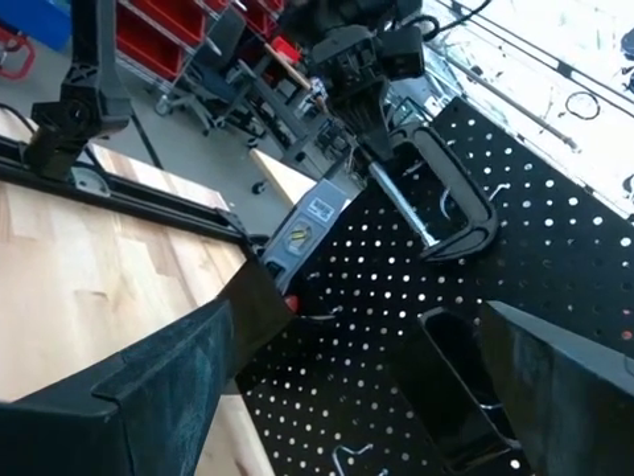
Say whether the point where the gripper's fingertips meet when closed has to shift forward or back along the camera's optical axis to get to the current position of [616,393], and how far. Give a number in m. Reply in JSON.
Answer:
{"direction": "back", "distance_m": 0.046}

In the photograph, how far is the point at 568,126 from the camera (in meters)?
3.23

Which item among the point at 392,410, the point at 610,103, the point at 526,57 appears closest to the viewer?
the point at 392,410

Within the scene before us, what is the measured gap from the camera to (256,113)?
4.12 meters

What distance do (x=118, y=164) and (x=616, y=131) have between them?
11.231ft

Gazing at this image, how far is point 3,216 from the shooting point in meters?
0.48

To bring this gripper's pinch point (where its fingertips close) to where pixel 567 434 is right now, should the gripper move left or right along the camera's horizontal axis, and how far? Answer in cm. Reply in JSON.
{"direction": "right", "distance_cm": 3.3}

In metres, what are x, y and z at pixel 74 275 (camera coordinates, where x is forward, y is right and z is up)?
(0.493, -0.281, -0.044)

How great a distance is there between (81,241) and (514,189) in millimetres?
507

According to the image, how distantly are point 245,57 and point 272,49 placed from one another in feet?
0.82

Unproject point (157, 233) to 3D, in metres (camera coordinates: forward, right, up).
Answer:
(0.678, -0.252, 0.007)

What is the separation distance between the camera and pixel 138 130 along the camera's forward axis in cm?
283.7

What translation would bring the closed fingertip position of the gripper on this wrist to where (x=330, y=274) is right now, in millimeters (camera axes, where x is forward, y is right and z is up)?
(374, 5, -22)

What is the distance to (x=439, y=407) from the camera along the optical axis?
11.63 inches

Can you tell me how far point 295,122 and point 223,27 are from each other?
3.177 ft

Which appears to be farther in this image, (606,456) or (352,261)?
(352,261)

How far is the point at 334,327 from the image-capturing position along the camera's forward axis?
1.514ft

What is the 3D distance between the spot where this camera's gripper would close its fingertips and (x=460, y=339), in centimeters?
26.1

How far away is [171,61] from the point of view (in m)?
3.29

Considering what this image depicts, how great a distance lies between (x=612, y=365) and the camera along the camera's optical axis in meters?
0.07

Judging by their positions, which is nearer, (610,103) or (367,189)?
(367,189)

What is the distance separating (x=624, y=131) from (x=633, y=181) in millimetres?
368

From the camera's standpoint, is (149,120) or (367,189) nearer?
(367,189)

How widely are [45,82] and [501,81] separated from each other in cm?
336.1

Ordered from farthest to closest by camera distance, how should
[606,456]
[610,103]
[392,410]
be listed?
[610,103], [392,410], [606,456]

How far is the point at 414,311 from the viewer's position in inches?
16.49

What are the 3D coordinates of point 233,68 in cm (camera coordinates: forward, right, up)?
(372.9, -73.0, 147.6)
